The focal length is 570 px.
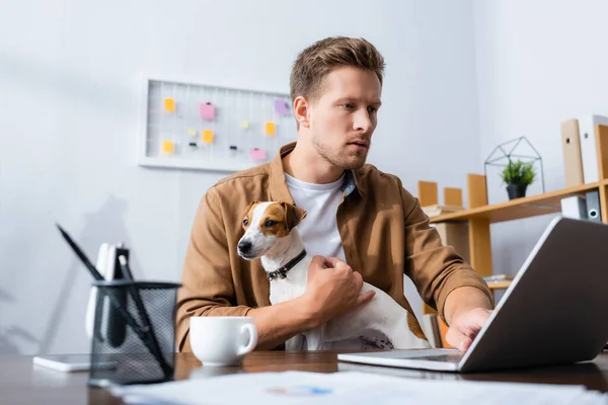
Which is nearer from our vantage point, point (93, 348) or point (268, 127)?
point (93, 348)

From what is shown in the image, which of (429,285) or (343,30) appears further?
(343,30)

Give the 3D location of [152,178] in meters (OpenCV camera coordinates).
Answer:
(-0.67, -0.11, 2.53)

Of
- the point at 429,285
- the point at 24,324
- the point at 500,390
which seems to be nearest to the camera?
the point at 500,390

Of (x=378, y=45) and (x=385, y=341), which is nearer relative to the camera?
(x=385, y=341)

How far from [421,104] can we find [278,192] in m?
1.89

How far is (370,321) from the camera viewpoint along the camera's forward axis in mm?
1316

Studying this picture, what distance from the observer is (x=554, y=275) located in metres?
0.58

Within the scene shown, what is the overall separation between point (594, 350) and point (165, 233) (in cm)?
203

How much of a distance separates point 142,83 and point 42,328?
3.68 ft

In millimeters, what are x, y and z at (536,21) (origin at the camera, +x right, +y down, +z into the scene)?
(1125, -875, 2754)

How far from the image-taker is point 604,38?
2367mm

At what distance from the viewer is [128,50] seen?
101 inches

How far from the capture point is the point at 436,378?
1.83ft

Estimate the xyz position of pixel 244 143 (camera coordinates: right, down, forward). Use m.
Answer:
(-0.28, -0.28, 2.71)

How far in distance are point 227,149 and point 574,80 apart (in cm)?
159

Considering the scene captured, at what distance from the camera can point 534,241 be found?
2.67 meters

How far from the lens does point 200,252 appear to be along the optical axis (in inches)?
51.3

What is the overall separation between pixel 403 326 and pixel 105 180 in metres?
1.61

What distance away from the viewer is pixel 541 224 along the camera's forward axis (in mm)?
2592

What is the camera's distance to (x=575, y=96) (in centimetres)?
250

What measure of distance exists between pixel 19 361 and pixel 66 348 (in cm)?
163

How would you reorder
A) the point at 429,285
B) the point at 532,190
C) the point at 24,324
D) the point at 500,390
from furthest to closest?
the point at 532,190, the point at 24,324, the point at 429,285, the point at 500,390
